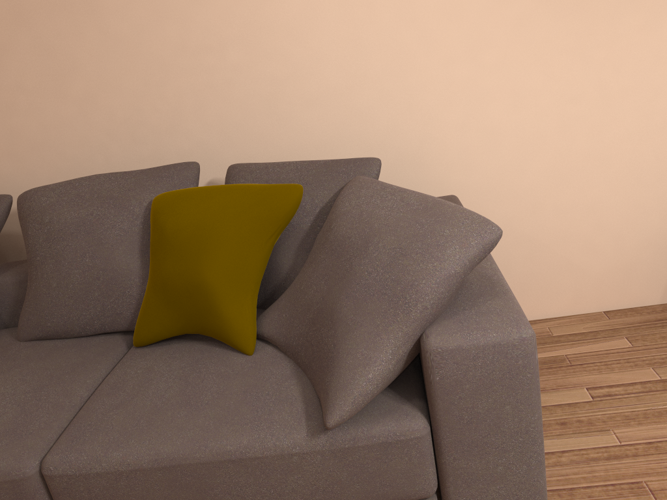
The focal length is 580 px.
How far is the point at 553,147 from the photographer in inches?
101

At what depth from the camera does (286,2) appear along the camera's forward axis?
242 centimetres

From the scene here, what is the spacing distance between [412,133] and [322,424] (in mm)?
1534

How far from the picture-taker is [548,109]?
98.8 inches

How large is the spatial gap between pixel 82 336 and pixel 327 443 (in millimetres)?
1228

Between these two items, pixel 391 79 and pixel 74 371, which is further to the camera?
pixel 391 79

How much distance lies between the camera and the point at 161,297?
6.29 ft

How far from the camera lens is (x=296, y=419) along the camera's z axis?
4.82 ft

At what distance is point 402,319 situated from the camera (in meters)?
1.36

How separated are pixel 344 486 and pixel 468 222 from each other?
0.72 metres

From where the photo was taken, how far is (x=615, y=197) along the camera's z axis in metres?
2.62

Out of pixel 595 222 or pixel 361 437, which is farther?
pixel 595 222

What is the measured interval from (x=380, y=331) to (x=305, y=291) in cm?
37

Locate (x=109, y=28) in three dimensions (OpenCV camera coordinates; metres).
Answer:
(-0.97, -0.96, 2.50)

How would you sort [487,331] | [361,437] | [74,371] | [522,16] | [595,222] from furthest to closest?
[595,222] → [522,16] → [74,371] → [361,437] → [487,331]

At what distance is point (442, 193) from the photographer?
266 centimetres

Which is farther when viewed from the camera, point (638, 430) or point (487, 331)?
point (638, 430)

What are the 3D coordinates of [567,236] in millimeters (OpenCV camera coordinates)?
(1090, -62, 2697)

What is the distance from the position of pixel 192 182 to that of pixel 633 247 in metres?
2.02

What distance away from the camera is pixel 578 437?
2.02 metres

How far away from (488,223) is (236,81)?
1.57 meters

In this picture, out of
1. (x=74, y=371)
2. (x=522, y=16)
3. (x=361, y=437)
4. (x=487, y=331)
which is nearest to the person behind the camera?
(x=487, y=331)

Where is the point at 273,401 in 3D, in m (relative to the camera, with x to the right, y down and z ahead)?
(-0.16, 0.41, 1.55)
